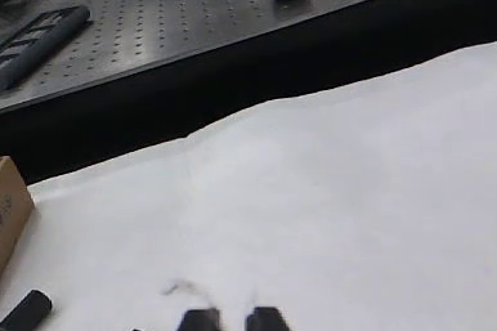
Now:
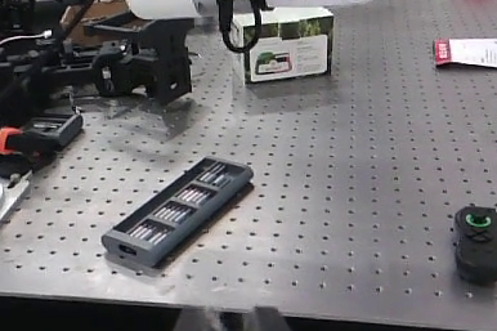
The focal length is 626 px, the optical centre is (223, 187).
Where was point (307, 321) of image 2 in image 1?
[154, 71]
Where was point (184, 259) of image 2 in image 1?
[36, 76]
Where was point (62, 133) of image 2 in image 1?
out of view
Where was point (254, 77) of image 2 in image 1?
out of view
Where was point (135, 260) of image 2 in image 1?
out of view
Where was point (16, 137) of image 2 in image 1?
out of view
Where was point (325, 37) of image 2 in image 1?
out of view
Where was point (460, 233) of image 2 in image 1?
out of view
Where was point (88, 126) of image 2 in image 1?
out of view
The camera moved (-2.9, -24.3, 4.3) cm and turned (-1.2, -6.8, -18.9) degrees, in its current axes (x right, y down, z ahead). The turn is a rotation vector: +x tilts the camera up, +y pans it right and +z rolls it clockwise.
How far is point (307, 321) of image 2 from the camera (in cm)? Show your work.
Match in image 1: (154, 71)
Lens distortion: small
Corrected for the turn = (154, 71) rotated by (1.2, 6.8, 18.9) degrees = (271, 54)
Shift in y = 54 - 321 = -267 px
Pixels from centre = 54 - 187 = -133 px
Depth = (focal length · move down - pixels from centre · move ahead) / shift = (626 · (-24.3) - (-133) · 4.3) / (-267) = (-15211.8 - (-571.9)) / (-267) = -14639.9 / (-267) = 54.8 cm
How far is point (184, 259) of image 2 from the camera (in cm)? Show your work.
Match in image 1: (36, 76)
Lens distortion: small
Corrected for the turn = (36, 76) rotated by (1.2, 6.8, 18.9) degrees = (159, 24)
Shift in y = 24 - 259 = -235 px
Pixels from centre = 24 - 187 = -163 px
Depth = (focal length · move down - pixels from centre · move ahead) / shift = (626 · (-24.3) - (-163) · 4.3) / (-235) = (-15211.8 - (-700.9)) / (-235) = -14510.9 / (-235) = 61.7 cm
